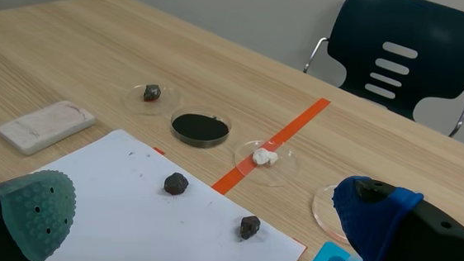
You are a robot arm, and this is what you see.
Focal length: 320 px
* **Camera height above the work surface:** 11.5 in.
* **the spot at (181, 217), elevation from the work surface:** 0.0 in.
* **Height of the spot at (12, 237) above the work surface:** 8.4 in.
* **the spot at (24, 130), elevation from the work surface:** 0.6 in.
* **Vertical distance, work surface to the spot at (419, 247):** 9.1 in.
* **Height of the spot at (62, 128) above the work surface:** 0.6 in.
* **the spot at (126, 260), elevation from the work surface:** 0.0 in.
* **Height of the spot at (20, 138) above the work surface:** 0.6 in.
